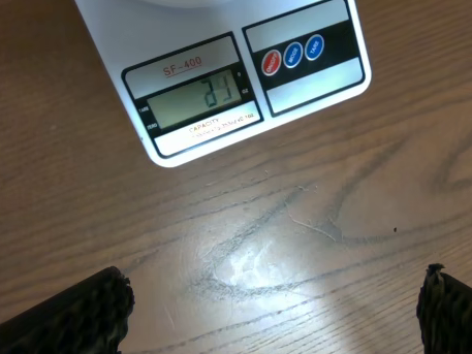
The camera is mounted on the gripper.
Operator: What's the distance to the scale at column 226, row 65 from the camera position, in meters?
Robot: approximately 0.196 m
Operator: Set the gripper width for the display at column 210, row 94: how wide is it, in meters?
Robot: approximately 0.019 m
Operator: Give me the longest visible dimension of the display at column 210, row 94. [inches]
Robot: approximately 2.0 in
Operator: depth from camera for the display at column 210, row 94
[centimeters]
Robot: approximately 19.8 cm
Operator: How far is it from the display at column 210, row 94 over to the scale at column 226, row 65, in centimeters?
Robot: approximately 1.9 cm
